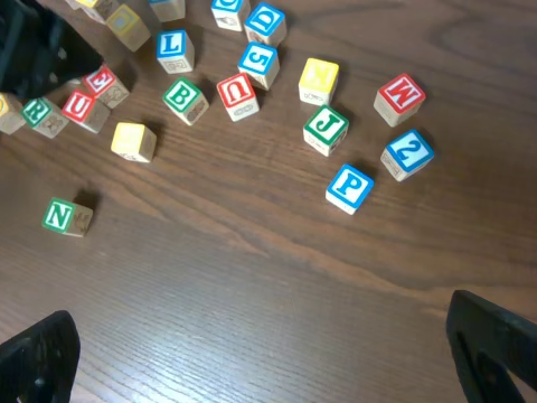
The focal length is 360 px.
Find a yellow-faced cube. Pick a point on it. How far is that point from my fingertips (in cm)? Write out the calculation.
Where the fingertips would meet: pixel (250, 333), depth ≈ 9.5 cm
Yellow-faced cube: pixel (134, 139), depth ≈ 35.3 cm
Forward = object depth − fingertip depth = 35.3 − 9.5 = 25.8 cm
Right of the fingertips ≈ -11.3 cm
Down from the fingertips ≈ -9.4 cm
Total distance = √(forward² + right² + down²) = √(25.8² + (-11.3)² + (-9.4)²) = 29.7 cm
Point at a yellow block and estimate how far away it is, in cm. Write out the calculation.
Location: (318, 80)
Edge pixels: (303, 71), (336, 79)
Size in the image = √((336 − 303)² + (79 − 71)²) = 34 px
Real size ≈ 3.1 cm
Depth = focal length × real size / size in the image = 360 × 3.1 / 34 = 32.8 cm
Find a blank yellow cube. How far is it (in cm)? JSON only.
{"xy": [0, 108], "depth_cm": 39.0}
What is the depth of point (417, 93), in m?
0.314
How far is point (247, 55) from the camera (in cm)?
35.1
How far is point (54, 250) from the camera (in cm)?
37.8
